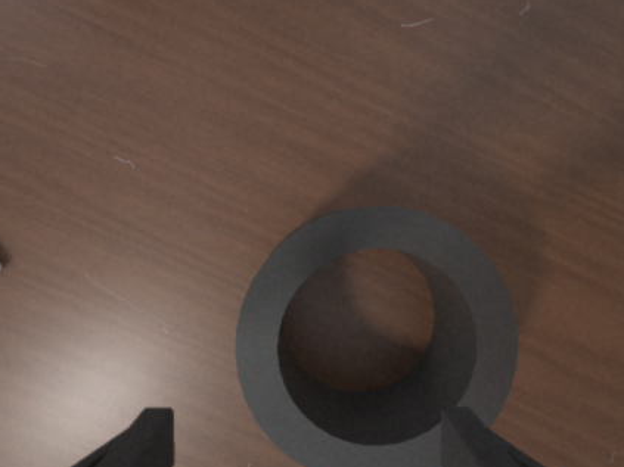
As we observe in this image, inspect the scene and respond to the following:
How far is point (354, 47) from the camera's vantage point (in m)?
0.20

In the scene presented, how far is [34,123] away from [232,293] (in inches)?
4.90

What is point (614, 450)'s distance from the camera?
0.21m

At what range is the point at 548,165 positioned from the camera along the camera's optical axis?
0.20 meters

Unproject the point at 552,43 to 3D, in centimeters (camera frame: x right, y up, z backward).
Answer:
(11.7, 9.2, -19.9)

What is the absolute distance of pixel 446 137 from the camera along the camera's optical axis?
199mm

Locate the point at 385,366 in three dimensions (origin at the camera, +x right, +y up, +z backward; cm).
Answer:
(3.7, -6.6, -20.2)

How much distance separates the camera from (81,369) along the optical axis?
0.646ft

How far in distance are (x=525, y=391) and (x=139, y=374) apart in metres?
0.19

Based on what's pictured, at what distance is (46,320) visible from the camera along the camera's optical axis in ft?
0.64

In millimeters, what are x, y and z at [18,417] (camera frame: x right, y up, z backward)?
(-145, -91, -197)

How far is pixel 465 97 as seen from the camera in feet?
0.65

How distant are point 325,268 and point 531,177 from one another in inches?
4.39

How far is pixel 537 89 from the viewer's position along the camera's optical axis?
0.654ft

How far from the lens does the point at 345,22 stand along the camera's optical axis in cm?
19.5

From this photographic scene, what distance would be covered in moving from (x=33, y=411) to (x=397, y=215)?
0.653 feet
